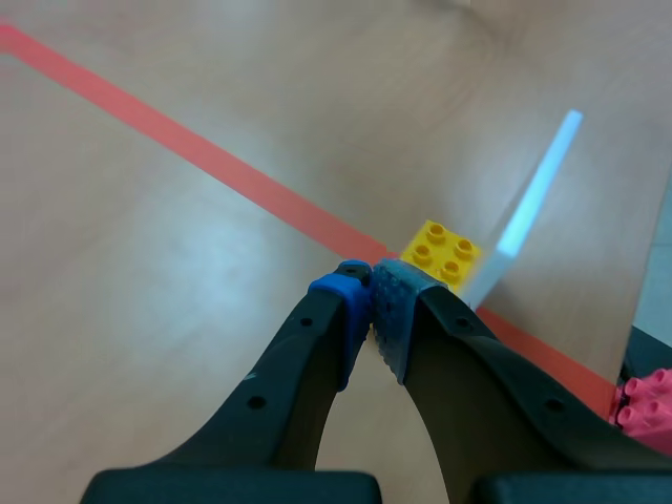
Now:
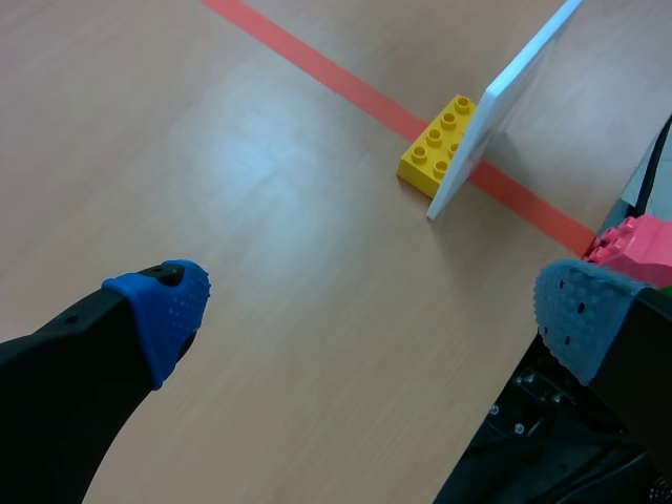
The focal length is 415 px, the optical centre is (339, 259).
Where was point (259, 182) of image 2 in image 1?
[177, 342]
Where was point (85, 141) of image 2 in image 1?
out of view
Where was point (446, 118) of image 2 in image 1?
[418, 247]
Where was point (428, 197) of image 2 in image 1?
hidden
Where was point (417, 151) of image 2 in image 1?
hidden
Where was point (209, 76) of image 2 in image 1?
[118, 200]
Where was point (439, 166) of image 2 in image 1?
hidden
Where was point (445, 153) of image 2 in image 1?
hidden
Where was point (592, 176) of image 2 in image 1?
[594, 309]
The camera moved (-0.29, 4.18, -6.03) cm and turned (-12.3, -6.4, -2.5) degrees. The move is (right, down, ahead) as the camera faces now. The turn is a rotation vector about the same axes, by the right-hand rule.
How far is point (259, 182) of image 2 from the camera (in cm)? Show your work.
Match in image 1: (177, 342)
Lens distortion: small
Corrected for the turn = (177, 342) rotated by (12.3, 6.4, 2.5) degrees = (229, 245)
Shift in y = 245 - 182 = 63 px
Pixels from centre = 245 - 259 = -14 px
Depth = (focal length × move down - pixels from centre × move ahead) / shift = (415 × 4.18 - (-14) × (-6.03)) / 63 = (1734.7 - 84.42) / 63 = 1650.28 / 63 = 26.2 cm
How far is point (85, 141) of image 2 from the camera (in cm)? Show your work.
Match in image 1: out of view, so can't triangulate
Estimated depth ≈ 26.1 cm
